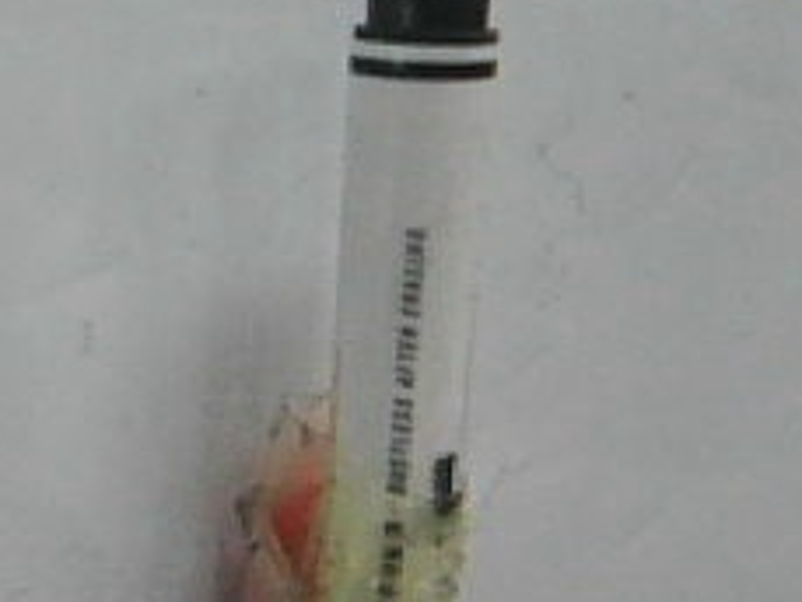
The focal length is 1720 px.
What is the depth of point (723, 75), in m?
0.23
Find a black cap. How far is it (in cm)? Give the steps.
Pixel: (415, 12)
Opposite edges: (369, 14), (488, 14)
Span in the image = 488 - 369 = 119 px
Physical span ~ 1.2 cm
Depth = focal length * physical span / span in the image = 1720 * 1.2 / 119 = 17.3 cm
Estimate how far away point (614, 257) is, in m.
0.23
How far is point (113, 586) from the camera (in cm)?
19.9
